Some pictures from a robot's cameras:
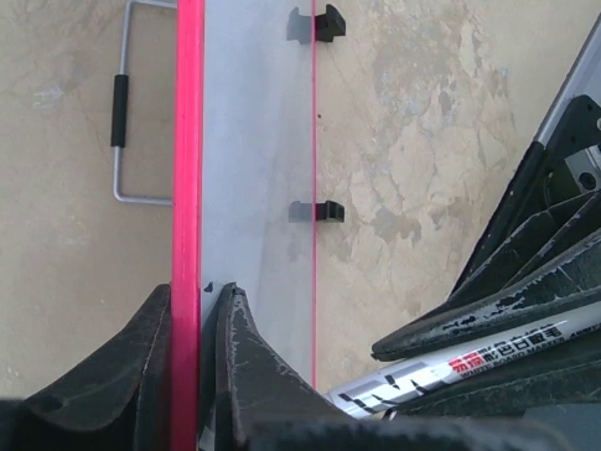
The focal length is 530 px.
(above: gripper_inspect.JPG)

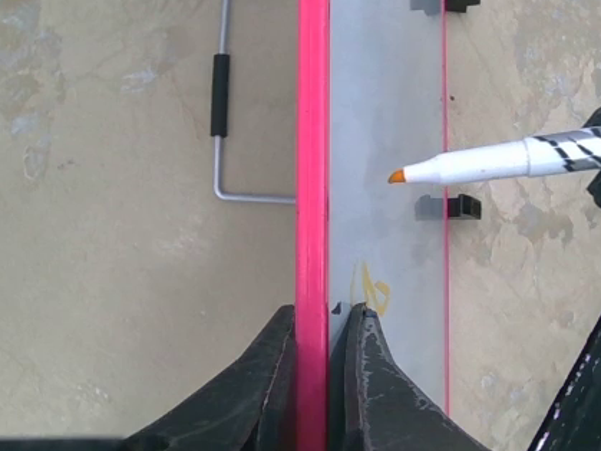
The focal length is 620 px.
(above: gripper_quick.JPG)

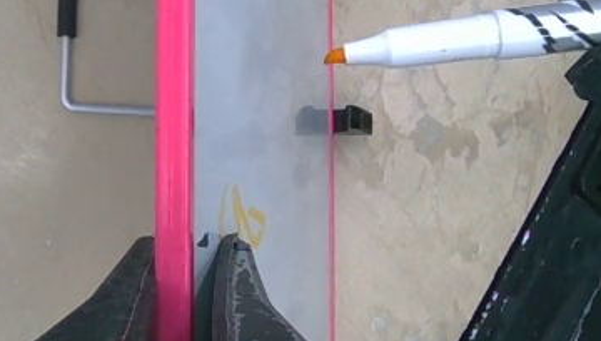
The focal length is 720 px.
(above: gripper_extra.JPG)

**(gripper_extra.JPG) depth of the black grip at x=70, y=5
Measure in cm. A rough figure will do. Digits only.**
37

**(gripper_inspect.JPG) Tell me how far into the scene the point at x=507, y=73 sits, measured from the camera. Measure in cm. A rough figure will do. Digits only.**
52

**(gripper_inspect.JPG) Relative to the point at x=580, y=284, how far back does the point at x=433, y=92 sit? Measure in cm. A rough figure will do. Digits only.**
35

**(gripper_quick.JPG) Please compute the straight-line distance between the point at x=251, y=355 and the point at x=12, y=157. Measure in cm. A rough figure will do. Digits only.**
31

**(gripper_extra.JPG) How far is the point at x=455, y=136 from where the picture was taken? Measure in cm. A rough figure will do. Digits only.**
46

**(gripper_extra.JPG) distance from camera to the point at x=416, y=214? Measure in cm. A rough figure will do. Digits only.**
45

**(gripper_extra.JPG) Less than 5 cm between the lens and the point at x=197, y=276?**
No.

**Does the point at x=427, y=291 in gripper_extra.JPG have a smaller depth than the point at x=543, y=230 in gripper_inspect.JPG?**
No.

